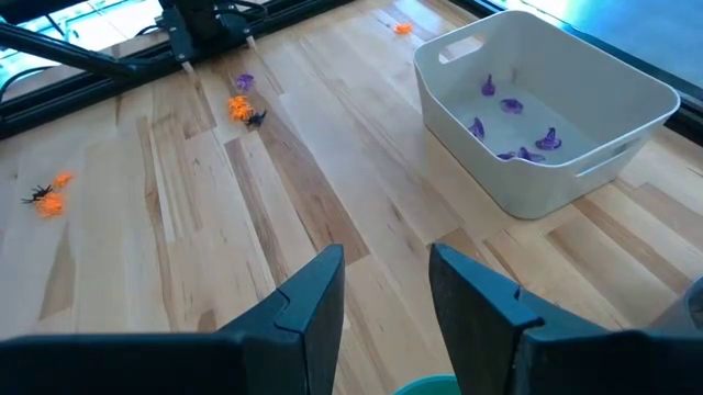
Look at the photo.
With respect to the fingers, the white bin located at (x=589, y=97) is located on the right.
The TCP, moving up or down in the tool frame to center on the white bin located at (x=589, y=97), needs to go 2.7 centimetres up.
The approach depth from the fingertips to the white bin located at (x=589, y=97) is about 25.4 centimetres.
